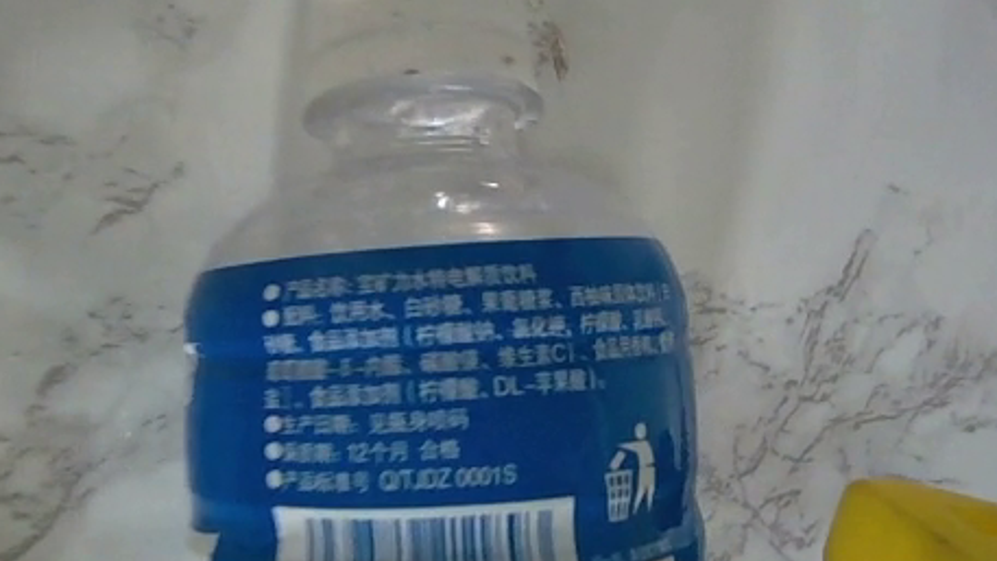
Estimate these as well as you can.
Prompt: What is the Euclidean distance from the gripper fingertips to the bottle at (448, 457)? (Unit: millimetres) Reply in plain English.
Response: The gap between the jaw tips and the bottle at (448, 457) is about 18 millimetres.

